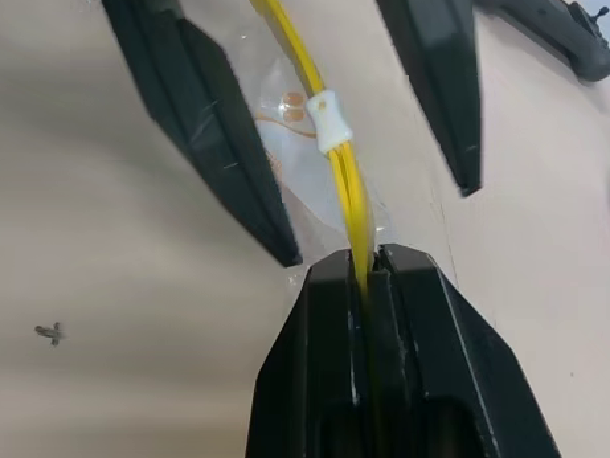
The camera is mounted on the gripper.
Query: Judging from the image, how far is pixel x=146, y=46 from pixel x=134, y=32, in centimeters?
Result: 0.4
Query: Please identify which of pixel x=450, y=238 and pixel x=240, y=301 is nearest the camera.
Result: pixel x=240, y=301
Query: I want to know how far pixel x=212, y=268 is from the camera. [centimeters]
Result: 20.9
Query: does pixel x=134, y=32 exceed 20 centimeters in distance from the camera
Result: No
Query: From the camera's point of view, is pixel x=143, y=324 more than 30 centimeters away?
Result: No
Query: Which is nearest the camera out of pixel x=9, y=338 and pixel x=146, y=46?
Result: pixel x=146, y=46
Query: need distance pixel x=240, y=301 to pixel x=9, y=338
[centimeters]
Result: 8.2
